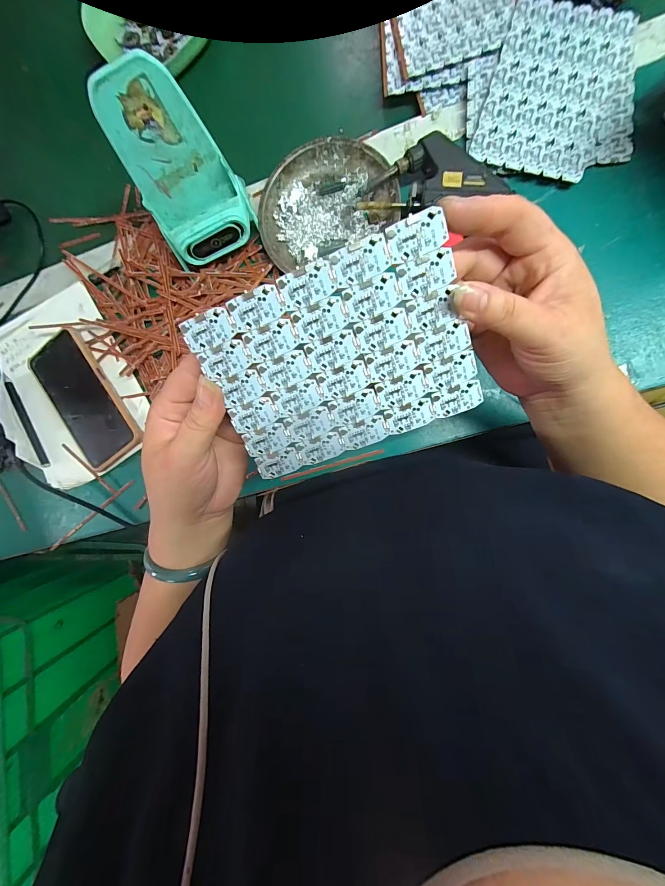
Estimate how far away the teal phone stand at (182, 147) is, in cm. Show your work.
Opposite edges: (111, 62), (230, 253)
Actual span parallel to the image plane ≈ 20.7 cm
Span in the image = √((230 - 111)² + (253 - 62)²) = 225 px
Focal length ≈ 320 px
Depth = focal length · actual span / span in the image = 320 · 20.7 / 225 = 29.4 cm
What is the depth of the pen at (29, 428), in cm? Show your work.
Opposite edges: (6, 379), (46, 466)
Actual span parallel to the image plane ≈ 11.7 cm
Span in the image = √((46 - 6)² + (466 - 379)²) = 96 px
Depth = focal length · actual span / span in the image = 320 · 11.7 / 96 = 39.0 cm
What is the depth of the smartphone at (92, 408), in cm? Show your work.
Opposite edges: (50, 339), (123, 456)
Actual span parallel to the image plane ≈ 15.9 cm
Span in the image = √((123 - 50)² + (456 - 339)²) = 138 px
Depth = focal length · actual span / span in the image = 320 · 15.9 / 138 = 36.9 cm
